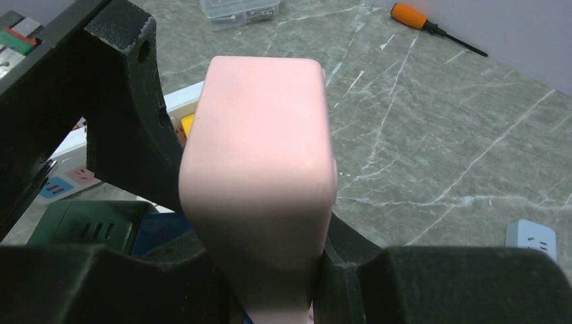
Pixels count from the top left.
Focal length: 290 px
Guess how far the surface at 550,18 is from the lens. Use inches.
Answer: about 16.5 in
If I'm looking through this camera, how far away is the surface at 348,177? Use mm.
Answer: about 412 mm
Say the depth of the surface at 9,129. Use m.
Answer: about 0.070 m
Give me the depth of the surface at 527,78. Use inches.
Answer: about 19.3 in
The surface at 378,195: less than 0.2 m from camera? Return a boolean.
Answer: false
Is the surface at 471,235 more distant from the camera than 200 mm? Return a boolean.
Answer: true
